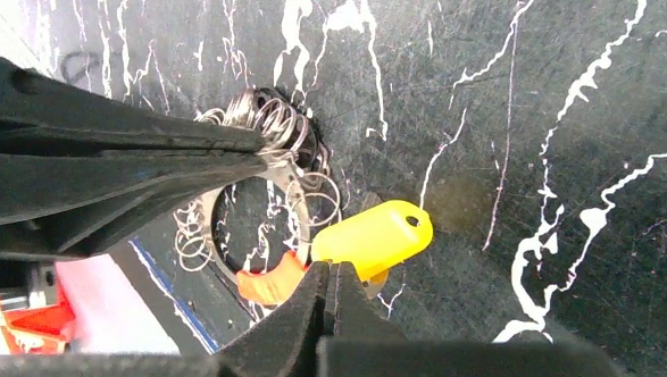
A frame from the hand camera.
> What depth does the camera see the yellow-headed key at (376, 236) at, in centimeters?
16.4 cm
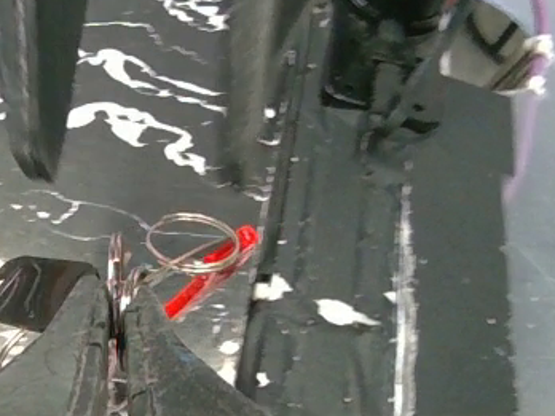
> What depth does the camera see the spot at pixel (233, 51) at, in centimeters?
11.4 cm
